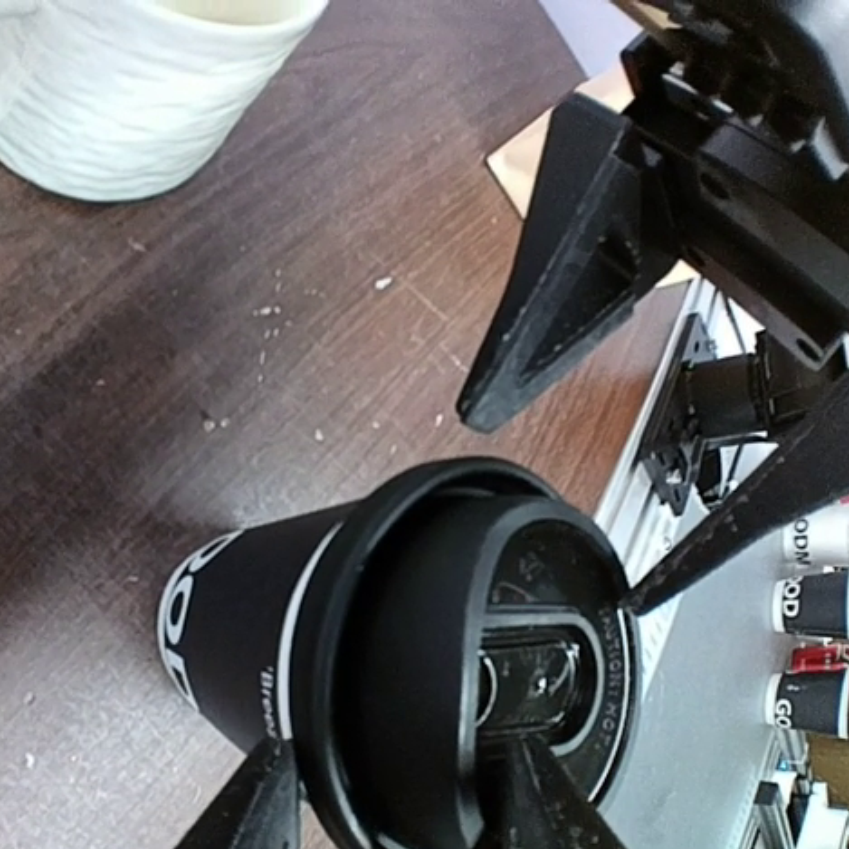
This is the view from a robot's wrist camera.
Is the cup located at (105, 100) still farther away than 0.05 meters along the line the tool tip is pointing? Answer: Yes
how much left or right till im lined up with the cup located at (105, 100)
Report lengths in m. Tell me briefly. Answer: 0.076 meters left, more or less.
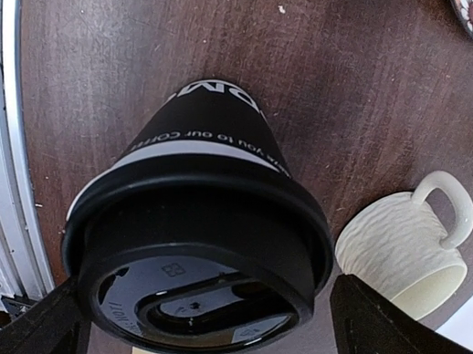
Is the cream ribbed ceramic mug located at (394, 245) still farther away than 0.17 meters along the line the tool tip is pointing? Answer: No
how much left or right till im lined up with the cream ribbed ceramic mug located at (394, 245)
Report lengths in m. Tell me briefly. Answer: 0.137 meters right, more or less.
